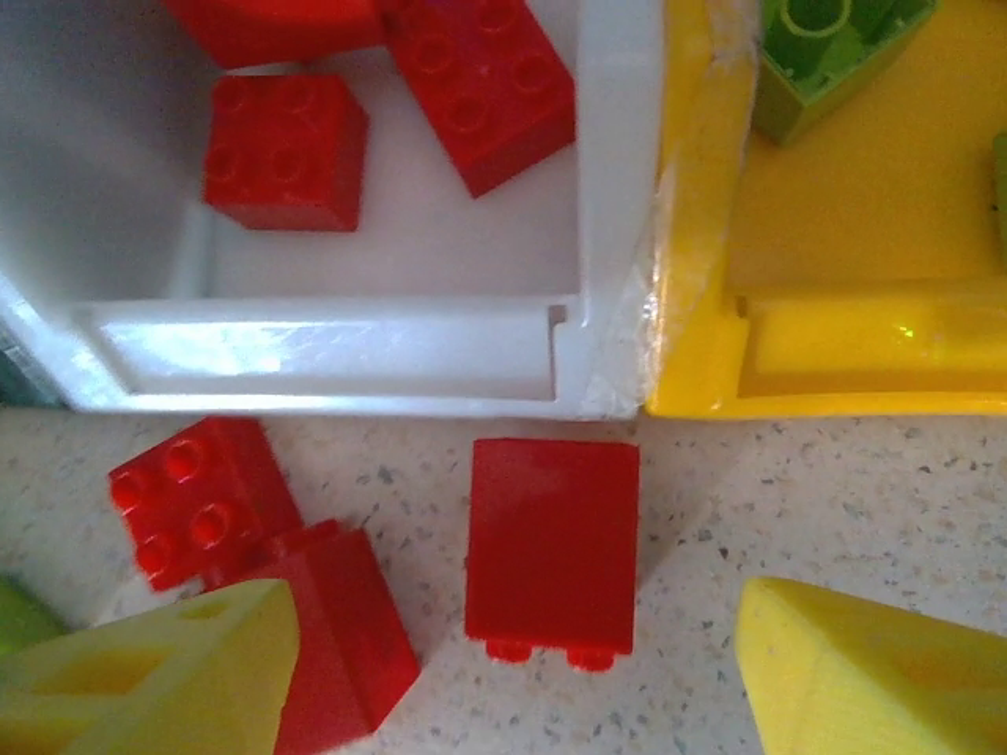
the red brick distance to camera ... 11.5 cm
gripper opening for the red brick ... 3.1 cm
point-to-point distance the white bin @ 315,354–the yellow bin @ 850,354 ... 9.4 cm
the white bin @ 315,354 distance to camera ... 11.7 cm
